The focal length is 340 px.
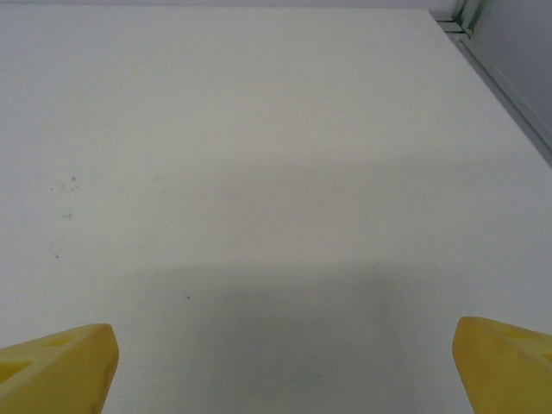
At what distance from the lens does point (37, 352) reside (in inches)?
2.95

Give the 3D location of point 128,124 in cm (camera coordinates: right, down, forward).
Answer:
(-11.4, -6.3, 25.5)

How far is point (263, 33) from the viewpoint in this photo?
347 millimetres

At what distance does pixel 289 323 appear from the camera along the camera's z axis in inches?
6.82

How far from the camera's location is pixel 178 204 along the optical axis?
213 millimetres

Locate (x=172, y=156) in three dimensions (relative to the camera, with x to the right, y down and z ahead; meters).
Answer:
(-0.075, -0.035, 0.238)

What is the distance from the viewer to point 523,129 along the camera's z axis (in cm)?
30.4

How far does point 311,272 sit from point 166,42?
0.27 m

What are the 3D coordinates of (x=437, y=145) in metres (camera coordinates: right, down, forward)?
(0.124, -0.048, 0.259)

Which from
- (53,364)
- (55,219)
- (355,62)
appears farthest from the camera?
(355,62)

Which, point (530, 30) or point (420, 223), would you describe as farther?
point (530, 30)

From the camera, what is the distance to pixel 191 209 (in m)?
0.21

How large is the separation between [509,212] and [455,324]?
9.7 centimetres

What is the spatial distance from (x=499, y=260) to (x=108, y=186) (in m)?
0.25

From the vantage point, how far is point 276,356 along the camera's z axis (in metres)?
0.16

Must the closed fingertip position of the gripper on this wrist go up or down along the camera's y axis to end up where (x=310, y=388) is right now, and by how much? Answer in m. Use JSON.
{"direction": "down", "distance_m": 0.049}

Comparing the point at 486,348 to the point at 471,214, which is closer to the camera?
the point at 486,348

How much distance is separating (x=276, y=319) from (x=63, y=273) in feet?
0.39

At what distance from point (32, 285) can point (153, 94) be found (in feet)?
0.56

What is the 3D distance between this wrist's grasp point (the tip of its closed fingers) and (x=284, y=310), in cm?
8.6

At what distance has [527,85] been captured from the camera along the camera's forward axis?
340mm

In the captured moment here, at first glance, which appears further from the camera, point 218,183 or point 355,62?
point 355,62

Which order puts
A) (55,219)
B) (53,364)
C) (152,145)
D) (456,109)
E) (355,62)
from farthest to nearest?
1. (355,62)
2. (456,109)
3. (152,145)
4. (55,219)
5. (53,364)

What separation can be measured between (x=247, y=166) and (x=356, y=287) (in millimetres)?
110

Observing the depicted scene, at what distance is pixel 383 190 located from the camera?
0.23m

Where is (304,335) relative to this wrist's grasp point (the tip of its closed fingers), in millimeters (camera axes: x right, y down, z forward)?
(13, 30, 76)

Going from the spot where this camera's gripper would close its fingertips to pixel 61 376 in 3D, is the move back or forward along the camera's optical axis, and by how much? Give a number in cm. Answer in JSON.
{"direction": "back", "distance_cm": 2.0}
